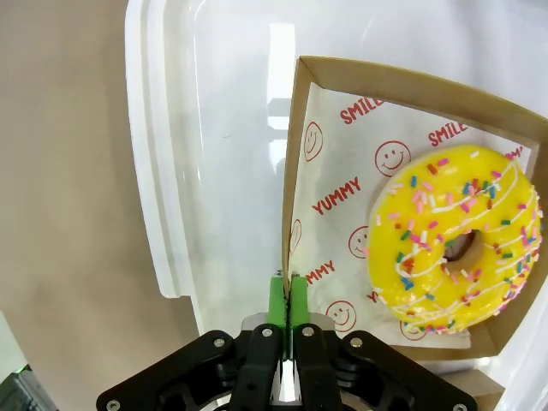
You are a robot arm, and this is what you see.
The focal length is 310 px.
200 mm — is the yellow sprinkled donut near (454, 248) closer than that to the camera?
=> yes
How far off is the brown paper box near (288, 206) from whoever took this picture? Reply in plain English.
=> Looks like 137 mm.
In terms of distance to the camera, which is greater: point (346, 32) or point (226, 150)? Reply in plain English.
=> Point (226, 150).
